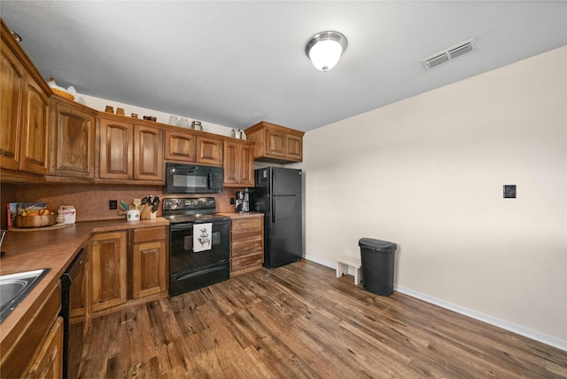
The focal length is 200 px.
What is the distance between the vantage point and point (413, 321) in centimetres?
200

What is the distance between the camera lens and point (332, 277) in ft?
9.86

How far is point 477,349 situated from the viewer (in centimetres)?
166

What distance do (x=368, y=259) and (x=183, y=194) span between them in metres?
2.77

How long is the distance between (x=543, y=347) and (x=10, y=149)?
4.12m

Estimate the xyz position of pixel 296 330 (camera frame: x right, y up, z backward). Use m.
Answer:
(0.12, -1.31, -1.87)

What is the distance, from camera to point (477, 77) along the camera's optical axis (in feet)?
6.72

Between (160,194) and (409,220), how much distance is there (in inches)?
133

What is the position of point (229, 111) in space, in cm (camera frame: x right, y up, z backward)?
(-77, 113, -291)

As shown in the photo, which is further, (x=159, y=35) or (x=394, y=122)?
(x=394, y=122)

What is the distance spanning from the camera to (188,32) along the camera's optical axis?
1.50 m

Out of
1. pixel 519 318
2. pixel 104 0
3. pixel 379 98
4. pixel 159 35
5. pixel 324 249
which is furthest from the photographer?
pixel 324 249

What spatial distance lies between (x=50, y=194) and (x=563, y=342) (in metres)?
5.03

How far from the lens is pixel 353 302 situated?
2.33 m

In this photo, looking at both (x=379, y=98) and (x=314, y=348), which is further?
(x=379, y=98)

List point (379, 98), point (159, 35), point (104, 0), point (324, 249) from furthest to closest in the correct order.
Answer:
1. point (324, 249)
2. point (379, 98)
3. point (159, 35)
4. point (104, 0)

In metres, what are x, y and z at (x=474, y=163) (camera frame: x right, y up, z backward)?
(1.97, 0.26, -2.07)

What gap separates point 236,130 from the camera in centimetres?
348

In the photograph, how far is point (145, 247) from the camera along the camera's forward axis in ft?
7.43

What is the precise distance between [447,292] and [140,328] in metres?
3.17

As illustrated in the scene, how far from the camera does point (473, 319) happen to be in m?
2.04

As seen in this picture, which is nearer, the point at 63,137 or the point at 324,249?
the point at 63,137

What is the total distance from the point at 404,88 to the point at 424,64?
0.43 meters
